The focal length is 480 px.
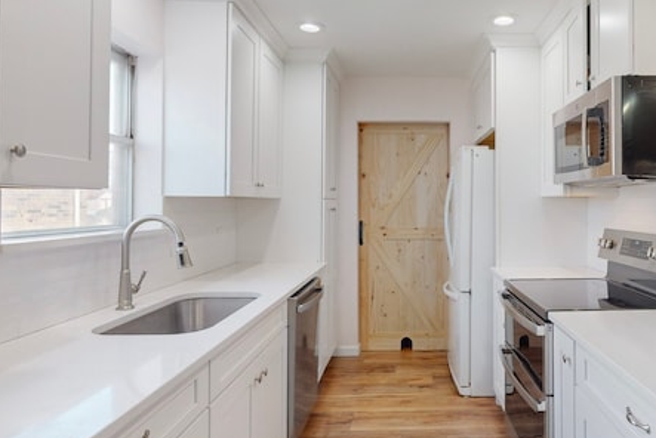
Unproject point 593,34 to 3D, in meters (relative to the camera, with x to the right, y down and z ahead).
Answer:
(1.19, -0.83, 2.28)

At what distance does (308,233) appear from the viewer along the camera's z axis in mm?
3426

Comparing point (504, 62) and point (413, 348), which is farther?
point (413, 348)

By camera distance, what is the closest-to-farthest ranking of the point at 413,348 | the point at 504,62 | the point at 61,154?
1. the point at 61,154
2. the point at 504,62
3. the point at 413,348

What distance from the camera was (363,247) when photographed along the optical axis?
14.1 feet

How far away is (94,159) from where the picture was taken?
1.22m

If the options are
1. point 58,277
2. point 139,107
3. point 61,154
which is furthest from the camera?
point 139,107

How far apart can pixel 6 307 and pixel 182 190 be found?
112 centimetres

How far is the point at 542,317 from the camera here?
2.01m

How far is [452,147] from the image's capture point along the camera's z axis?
13.8 ft

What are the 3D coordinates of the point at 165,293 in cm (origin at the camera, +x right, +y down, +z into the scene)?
(-73, 34, 210)

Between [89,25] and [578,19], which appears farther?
[578,19]

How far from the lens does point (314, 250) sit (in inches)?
135

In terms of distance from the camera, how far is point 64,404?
915mm

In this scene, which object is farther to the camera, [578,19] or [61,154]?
[578,19]

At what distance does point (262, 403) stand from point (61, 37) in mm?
1514

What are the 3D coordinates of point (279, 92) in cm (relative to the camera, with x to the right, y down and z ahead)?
(-35, -88, 330)

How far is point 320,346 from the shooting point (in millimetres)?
3304

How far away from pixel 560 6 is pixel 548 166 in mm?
881

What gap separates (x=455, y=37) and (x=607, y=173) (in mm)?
1562

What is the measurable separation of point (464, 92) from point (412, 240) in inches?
52.4

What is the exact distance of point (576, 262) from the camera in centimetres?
319

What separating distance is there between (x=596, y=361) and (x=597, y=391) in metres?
0.09
